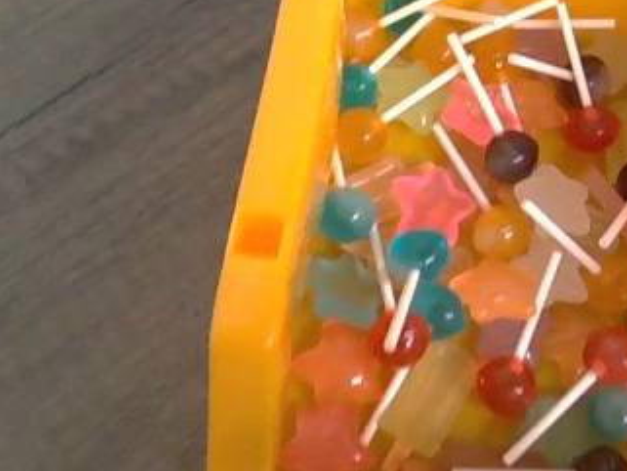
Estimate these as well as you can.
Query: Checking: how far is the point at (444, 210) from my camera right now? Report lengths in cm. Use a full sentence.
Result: The estimated depth of the point at (444, 210) from the camera is 19.5 cm.
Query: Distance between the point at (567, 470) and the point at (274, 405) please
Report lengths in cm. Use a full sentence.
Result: As the crow flies, the point at (567, 470) to the point at (274, 405) is 9.2 cm.
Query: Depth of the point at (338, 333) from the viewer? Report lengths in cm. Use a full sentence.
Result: The point at (338, 333) lies at roughly 17.9 cm from the camera.
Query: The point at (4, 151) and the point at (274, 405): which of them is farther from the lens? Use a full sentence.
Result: Between the point at (4, 151) and the point at (274, 405), the more distant from the lens is the point at (4, 151).
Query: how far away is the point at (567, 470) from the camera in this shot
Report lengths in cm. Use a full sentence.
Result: The distance between the lens and the point at (567, 470) is 17.5 cm.
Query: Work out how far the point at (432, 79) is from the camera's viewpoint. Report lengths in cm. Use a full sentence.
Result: Measured from the camera, the point at (432, 79) is 21.0 cm away.
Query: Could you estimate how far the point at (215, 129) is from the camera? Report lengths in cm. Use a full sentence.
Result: The photo places the point at (215, 129) at a depth of 21.4 cm.
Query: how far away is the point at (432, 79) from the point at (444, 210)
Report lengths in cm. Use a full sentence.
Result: Taking depth into account, the point at (444, 210) and the point at (432, 79) are 3.9 cm apart.
